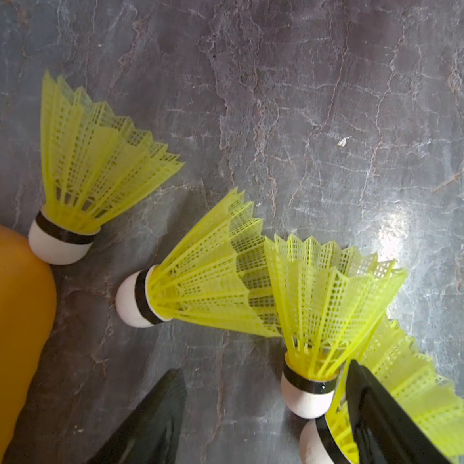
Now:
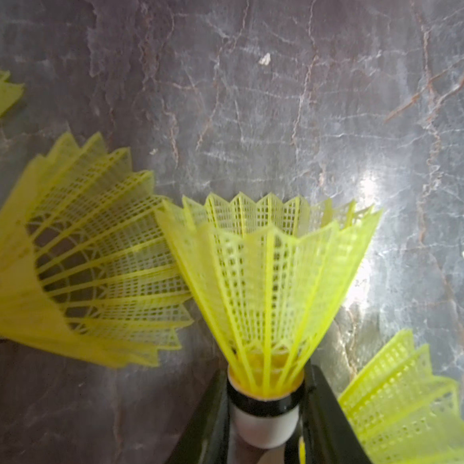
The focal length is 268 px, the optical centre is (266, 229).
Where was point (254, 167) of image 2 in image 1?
[330, 221]
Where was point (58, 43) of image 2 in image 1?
[200, 125]
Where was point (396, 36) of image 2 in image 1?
[443, 128]
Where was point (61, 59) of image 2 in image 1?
[201, 136]
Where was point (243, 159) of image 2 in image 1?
[322, 214]
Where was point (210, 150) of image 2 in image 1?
[299, 206]
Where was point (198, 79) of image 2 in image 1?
[293, 155]
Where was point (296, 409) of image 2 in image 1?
moved
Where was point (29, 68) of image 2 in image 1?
[180, 141]
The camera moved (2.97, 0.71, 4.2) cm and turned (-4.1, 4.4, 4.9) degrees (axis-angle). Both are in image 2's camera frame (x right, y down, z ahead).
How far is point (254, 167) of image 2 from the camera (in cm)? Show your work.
Same point in image 1: (330, 221)
Lens distortion: small
With the camera's turn undone = (330, 221) rotated by (4.1, -4.4, -4.9) degrees = (307, 197)
Parallax in x = 307 - 254 = 53 px
Pixels from centre = 307 - 266 = 41 px
Depth = (focal length * move right - pixels from centre * move ahead) / parallax = (268 * 2.97 - 41 * 4.2) / 53 = (795.96 - 172.2) / 53 = 623.76 / 53 = 11.8 cm
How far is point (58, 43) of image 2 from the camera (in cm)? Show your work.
Same point in image 1: (200, 125)
Lens distortion: small, but non-square pixels can throw off triangulation
Estimated depth: about 11.2 cm
